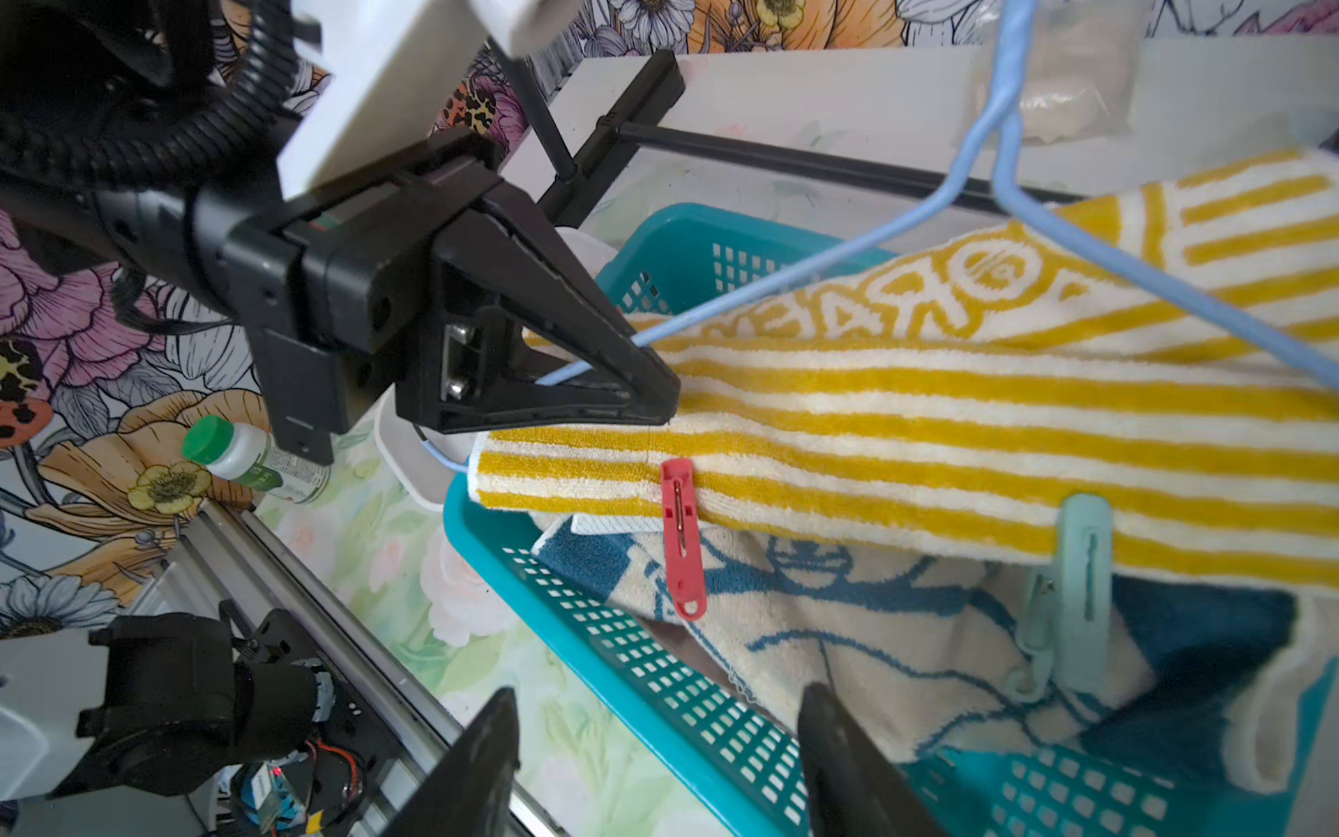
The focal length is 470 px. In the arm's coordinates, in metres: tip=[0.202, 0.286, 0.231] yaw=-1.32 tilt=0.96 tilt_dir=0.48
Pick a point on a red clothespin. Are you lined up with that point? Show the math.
Red clothespin: at (685, 573)
Going straight down, the gripper lands at: (757, 695)
Gap right in the image ≈ -0.014 m
Gap up in the image ≈ 0.039 m
Image right, in the arm's axes = (cos(yaw), sin(yaw)) = (cos(-1.32), sin(-1.32)) = (0.248, -0.969)
Image up, in the arm's axes = (-sin(yaw), cos(yaw)) = (0.969, 0.248)
Move = gap right · image right + gap up · image up = -0.014 · (0.248, -0.969) + 0.039 · (0.969, 0.248) = (0.034, 0.023) m
Goal = tip + move = (0.202, 0.286) + (0.034, 0.023) = (0.236, 0.309) m
Length of the move = √(0.034² + 0.023²) = 0.041 m
Lined up (within 0.02 m)? 0.041 ≥ 0.02, so no
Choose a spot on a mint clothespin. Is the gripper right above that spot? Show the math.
Mint clothespin: at (1062, 632)
Going straight down, the gripper lands at: (757, 695)
Gap right in the image ≈ 0.110 m
Gap up in the image ≈ 0.019 m
Image right, in the arm's axes = (cos(yaw), sin(yaw)) = (cos(-1.32), sin(-1.32)) = (0.248, -0.969)
Image up, in the arm's axes = (-sin(yaw), cos(yaw)) = (0.969, 0.248)
Move = gap right · image right + gap up · image up = 0.110 · (0.248, -0.969) + 0.019 · (0.969, 0.248) = (0.046, -0.102) m
Goal = tip + move = (0.202, 0.286) + (0.046, -0.102) = (0.248, 0.184) m
Length of the move = √(0.046² + (-0.102)²) = 0.112 m
Lined up (within 0.02 m)? 0.112 ≥ 0.02, so no
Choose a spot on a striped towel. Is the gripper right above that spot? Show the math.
Striped towel: at (909, 402)
Going straight down, the gripper lands at: (757, 695)
Gap right in the image ≈ 0.074 m
Gap up in the image ≈ 0.091 m
Image right, in the arm's axes = (cos(yaw), sin(yaw)) = (cos(-1.32), sin(-1.32)) = (0.248, -0.969)
Image up, in the arm's axes = (-sin(yaw), cos(yaw)) = (0.969, 0.248)
Move = gap right · image right + gap up · image up = 0.074 · (0.248, -0.969) + 0.091 · (0.969, 0.248) = (0.107, -0.049) m
Goal = tip + move = (0.202, 0.286) + (0.107, -0.049) = (0.309, 0.237) m
Length of the move = √(0.107² + (-0.049)²) = 0.118 m
Lined up (within 0.02 m)? 0.118 ≥ 0.02, so no
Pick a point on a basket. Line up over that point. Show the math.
Basket: at (699, 251)
Going straight down, the gripper lands at: (757, 695)
Gap right in the image ≈ -0.017 m
Gap up in the image ≈ 0.263 m
Image right, in the arm's axes = (cos(yaw), sin(yaw)) = (cos(-1.32), sin(-1.32)) = (0.248, -0.969)
Image up, in the arm's axes = (-sin(yaw), cos(yaw)) = (0.969, 0.248)
Move = gap right · image right + gap up · image up = -0.017 · (0.248, -0.969) + 0.263 · (0.969, 0.248) = (0.251, 0.082) m
Goal = tip + move = (0.202, 0.286) + (0.251, 0.082) = (0.453, 0.368) m
Length of the move = √(0.251² + 0.082²) = 0.264 m
Lined up already (within 0.02 m)? 0.264 ≥ 0.02, so no
